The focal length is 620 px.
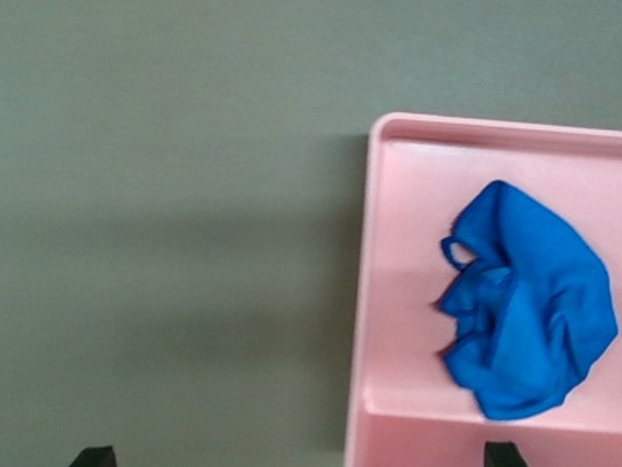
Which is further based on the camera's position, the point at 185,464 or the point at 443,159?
the point at 185,464

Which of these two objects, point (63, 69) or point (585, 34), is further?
point (63, 69)

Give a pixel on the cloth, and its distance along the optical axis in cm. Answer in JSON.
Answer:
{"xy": [531, 307], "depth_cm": 42.5}

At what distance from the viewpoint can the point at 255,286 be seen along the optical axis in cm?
48.5

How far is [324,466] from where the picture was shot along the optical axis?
505 mm

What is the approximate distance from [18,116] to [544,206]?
40.2 cm

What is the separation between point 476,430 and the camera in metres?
0.478

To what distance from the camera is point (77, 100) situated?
1.553ft

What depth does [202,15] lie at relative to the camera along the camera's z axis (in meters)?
0.457

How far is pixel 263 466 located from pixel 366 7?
368 mm

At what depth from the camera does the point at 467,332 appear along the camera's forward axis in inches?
18.47

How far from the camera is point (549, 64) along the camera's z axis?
1.454 ft

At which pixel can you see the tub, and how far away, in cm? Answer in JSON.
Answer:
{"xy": [379, 459], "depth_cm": 43.5}

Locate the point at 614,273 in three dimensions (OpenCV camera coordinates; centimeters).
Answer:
(23.2, 3.1, 46.1)

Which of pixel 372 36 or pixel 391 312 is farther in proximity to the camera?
pixel 391 312

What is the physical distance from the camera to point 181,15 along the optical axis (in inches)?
18.02

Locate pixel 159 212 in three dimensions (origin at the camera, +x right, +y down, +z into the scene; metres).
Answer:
(-0.116, -0.016, 0.482)

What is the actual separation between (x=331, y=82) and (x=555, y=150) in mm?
172

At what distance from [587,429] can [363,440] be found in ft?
0.611
